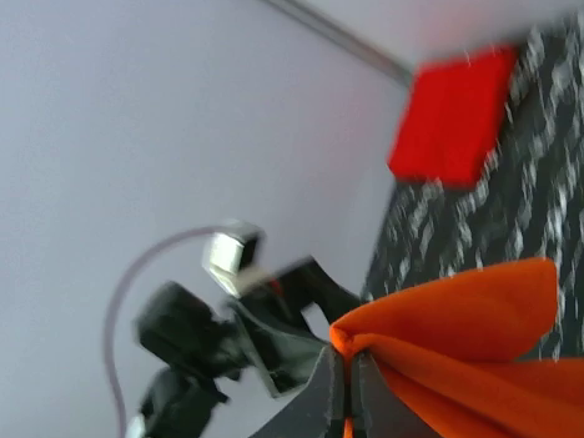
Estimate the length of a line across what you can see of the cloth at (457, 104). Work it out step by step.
Real span ≈ 20.8 cm
Endpoints: (433, 179), (474, 56)
Span in the image = √((474 - 433)² + (179 - 56)²) = 130 px
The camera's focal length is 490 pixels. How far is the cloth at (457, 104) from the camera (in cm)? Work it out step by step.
Distance from the camera = focal length × real span / span in the image = 490 × 20.8 / 130 = 78.4 cm
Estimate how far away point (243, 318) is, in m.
0.431
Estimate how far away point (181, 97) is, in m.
0.788
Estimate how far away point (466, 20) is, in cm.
78.4
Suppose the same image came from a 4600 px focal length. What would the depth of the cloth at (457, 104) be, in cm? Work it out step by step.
Distance from the camera = focal length × real span / span in the image = 4600 × 20.8 / 130 = 736.0 cm
